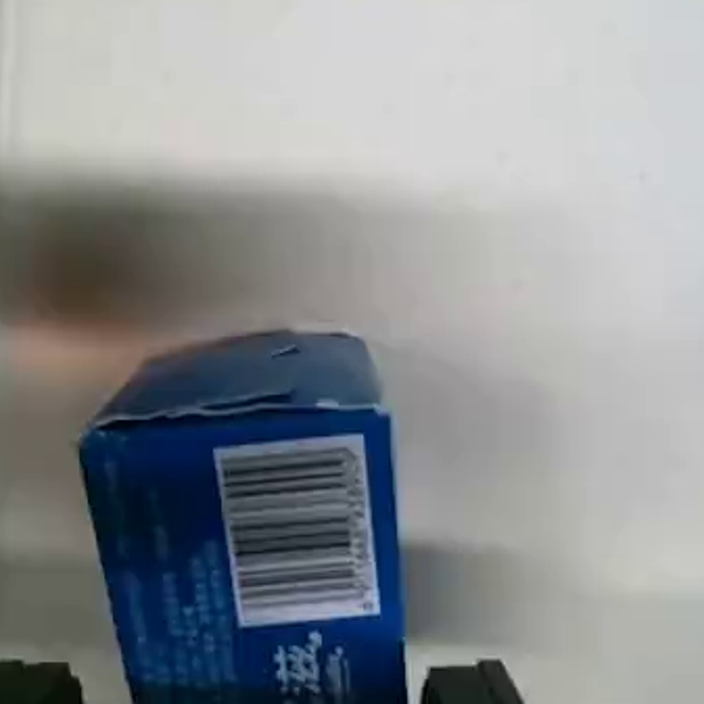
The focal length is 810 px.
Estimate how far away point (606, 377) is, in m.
0.188
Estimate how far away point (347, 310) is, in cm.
18.8
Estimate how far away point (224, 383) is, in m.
0.152
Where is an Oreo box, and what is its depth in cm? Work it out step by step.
Pixel: (239, 466)
Endpoints: (121, 642), (402, 621)
Size in pixels = √((402 − 121)² + (642 − 621)²) = 282 px
True size ≈ 5.1 cm
Distance from the camera = focal length × true size ÷ size in pixels = 810 × 5.1 ÷ 282 = 14.6 cm
